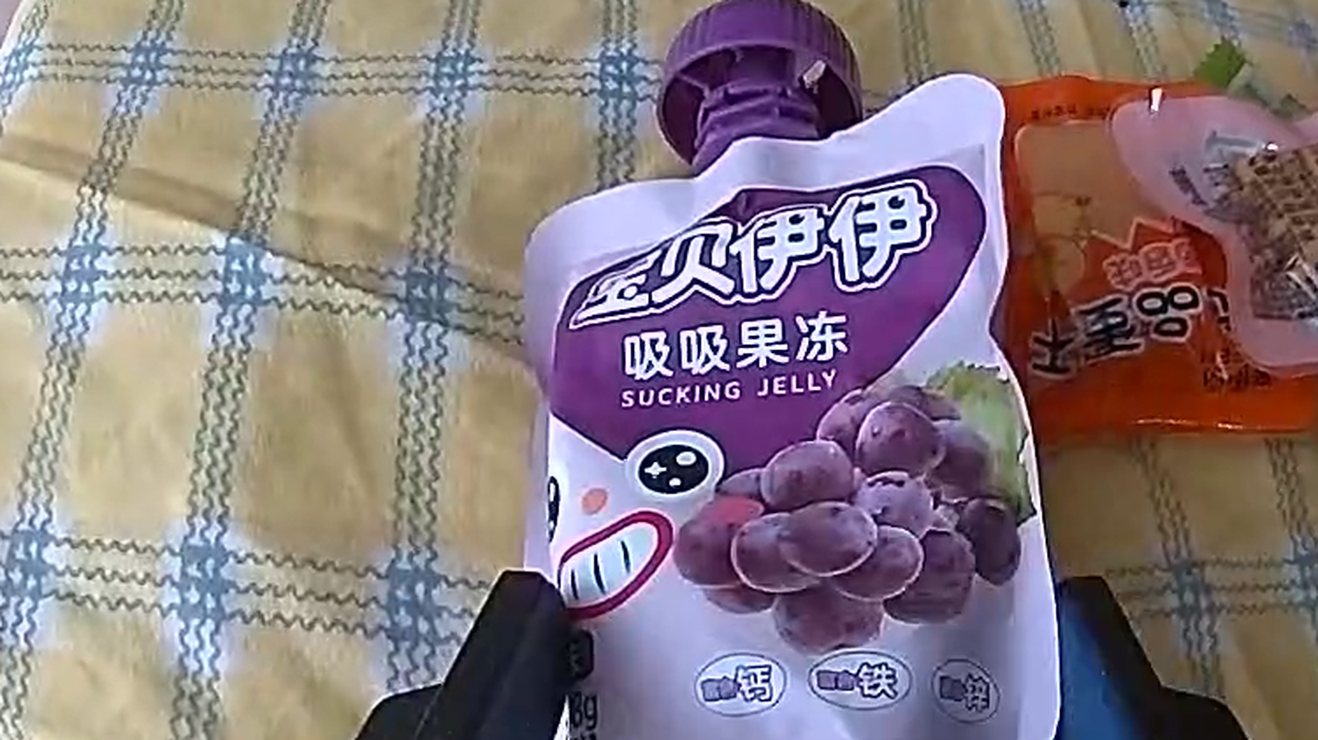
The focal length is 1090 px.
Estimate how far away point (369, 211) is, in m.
0.161
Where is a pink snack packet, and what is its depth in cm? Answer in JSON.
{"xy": [1266, 231], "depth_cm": 17.8}
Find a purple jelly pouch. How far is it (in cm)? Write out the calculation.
Position in the image: (791, 459)
Edge pixels: (538, 475), (1031, 443)
Apparent size = sqrt((1031 - 538)^2 + (475 - 443)^2) = 494 px
Real size: about 6.1 cm
Distance from the camera = focal length * real size / apparent size = 1090 * 6.1 / 494 = 13.5 cm
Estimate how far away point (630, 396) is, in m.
0.137
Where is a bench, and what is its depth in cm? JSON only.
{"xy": [387, 178], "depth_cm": 16.5}
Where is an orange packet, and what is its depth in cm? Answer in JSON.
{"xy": [1134, 319], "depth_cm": 17.5}
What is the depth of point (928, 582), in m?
0.114
